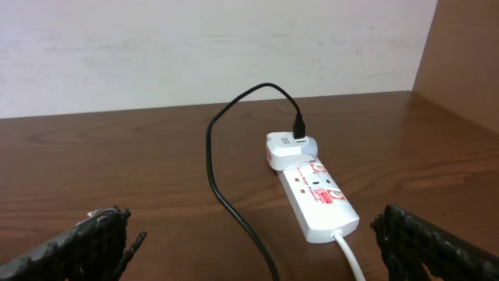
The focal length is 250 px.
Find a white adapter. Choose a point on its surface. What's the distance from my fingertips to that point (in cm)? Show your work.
Where the fingertips would meet: pixel (246, 232), depth ≈ 9.5 cm
White adapter: pixel (291, 152), depth ≈ 34.3 cm
Forward = object depth − fingertip depth = 34.3 − 9.5 = 24.8 cm
Right of the fingertips ≈ 6.1 cm
Down from the fingertips ≈ -1.7 cm
Total distance = √(forward² + right² + down²) = √(24.8² + 6.1² + (-1.7)²) = 25.6 cm
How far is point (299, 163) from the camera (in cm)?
34.7
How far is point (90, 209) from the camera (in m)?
0.32
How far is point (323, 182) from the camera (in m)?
0.32
